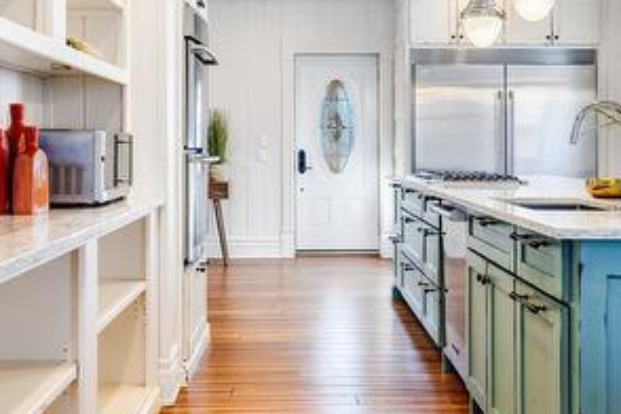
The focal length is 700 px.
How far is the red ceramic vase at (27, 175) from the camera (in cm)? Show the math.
Opposite edges: (30, 125), (29, 215)
True size ≈ 29.6 cm
Apparent size = √((30 − 29)² + (215 − 125)²) = 90 px
Distance from the camera = focal length × true size / apparent size = 700 × 29.6 / 90 = 230.2 cm
